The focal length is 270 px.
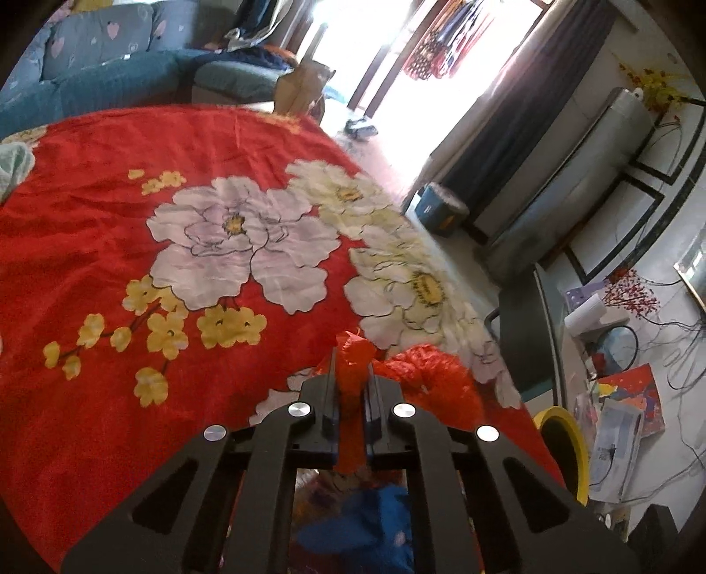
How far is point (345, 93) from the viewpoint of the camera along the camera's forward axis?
6.211 ft

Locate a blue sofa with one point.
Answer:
[110, 75]

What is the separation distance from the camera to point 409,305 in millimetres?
231

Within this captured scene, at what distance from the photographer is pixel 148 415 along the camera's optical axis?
9.8cm

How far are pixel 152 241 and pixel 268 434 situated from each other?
0.170m

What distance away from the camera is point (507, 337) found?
1.031m

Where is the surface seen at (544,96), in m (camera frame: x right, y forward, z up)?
(1.263, 1.076, 1.270)

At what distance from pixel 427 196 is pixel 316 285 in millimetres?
1688

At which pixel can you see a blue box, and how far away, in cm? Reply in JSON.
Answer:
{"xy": [441, 208], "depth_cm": 158.5}

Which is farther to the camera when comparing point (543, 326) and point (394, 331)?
point (543, 326)

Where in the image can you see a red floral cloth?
(110, 243)

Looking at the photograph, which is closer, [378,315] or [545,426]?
[378,315]

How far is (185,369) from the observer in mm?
124

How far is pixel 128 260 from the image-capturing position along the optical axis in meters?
0.138

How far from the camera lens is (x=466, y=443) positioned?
0.221ft

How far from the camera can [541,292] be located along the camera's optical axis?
0.952 m

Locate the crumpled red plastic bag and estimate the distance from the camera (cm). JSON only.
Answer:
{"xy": [424, 375], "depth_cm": 14.6}

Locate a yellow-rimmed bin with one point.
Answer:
[569,442]

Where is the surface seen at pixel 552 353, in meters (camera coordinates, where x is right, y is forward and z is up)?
(0.677, 0.709, -0.212)

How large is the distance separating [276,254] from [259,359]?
0.286ft

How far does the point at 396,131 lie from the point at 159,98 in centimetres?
202.3

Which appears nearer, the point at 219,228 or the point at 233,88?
the point at 219,228
